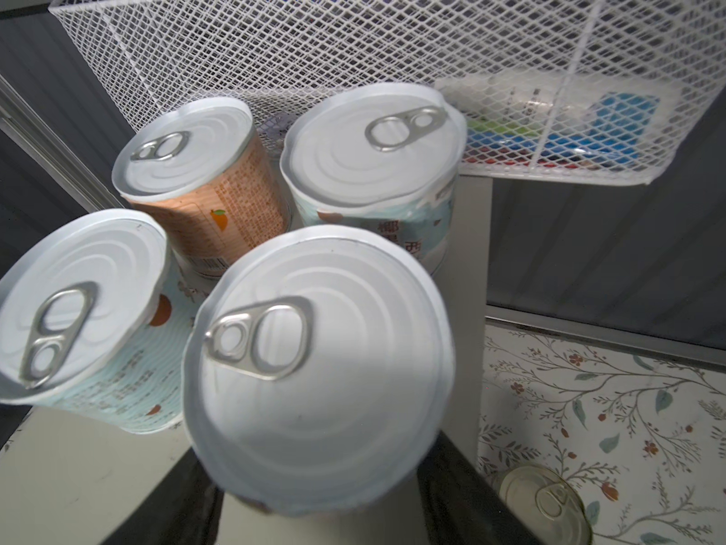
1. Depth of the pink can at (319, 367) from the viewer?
Around 0.075 m.
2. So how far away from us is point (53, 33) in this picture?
It's about 0.335 m away.
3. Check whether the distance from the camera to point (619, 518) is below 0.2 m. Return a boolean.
false
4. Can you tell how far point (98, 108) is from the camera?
Close to 0.417 m.
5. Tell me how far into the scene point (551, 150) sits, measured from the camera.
Maybe 0.191 m.
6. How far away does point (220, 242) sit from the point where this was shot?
Its depth is about 0.150 m.
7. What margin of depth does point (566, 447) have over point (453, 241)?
Point (566, 447) sits 0.253 m further back.
